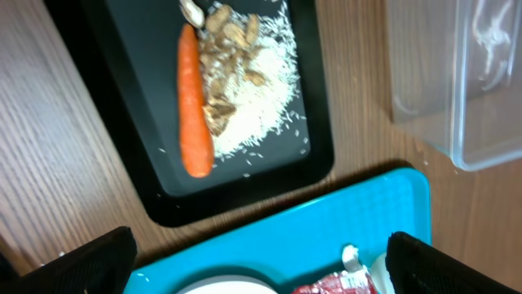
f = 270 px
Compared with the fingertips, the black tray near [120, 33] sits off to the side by 5 inches left.
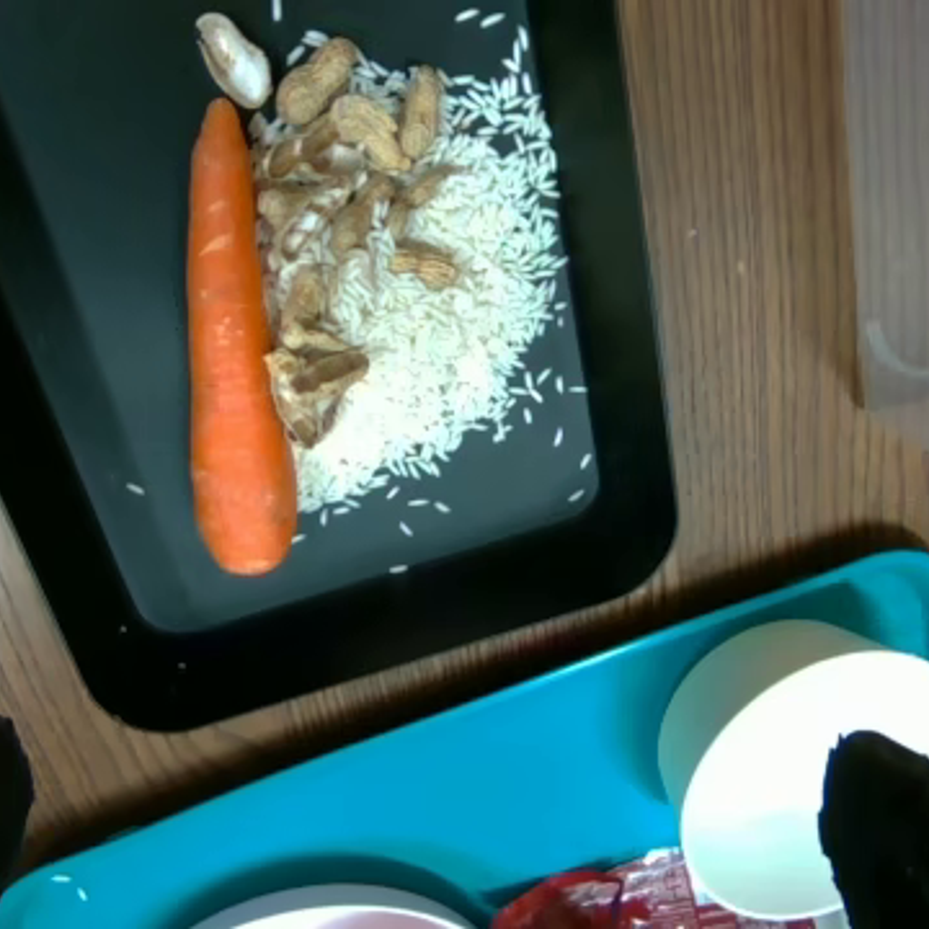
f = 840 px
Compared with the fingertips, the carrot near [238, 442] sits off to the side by 2 inches left.
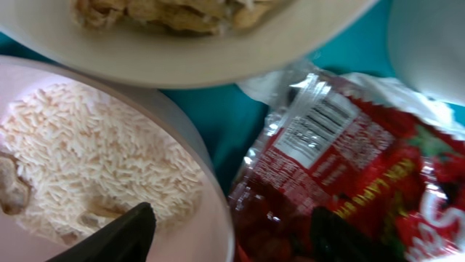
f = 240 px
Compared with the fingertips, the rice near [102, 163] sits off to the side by 2 inches left.
